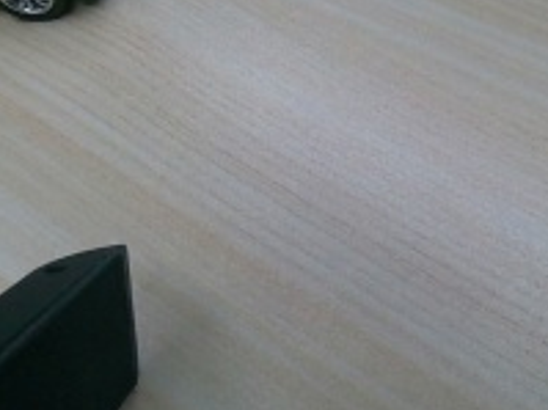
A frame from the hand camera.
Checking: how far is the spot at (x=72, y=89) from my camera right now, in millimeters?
around 132mm
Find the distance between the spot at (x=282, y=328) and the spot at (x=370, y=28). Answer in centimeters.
around 7.0cm
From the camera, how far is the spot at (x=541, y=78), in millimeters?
around 120mm
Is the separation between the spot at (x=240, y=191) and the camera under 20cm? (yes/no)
yes
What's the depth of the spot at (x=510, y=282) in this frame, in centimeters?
around 10.0cm
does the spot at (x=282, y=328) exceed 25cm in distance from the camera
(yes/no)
no
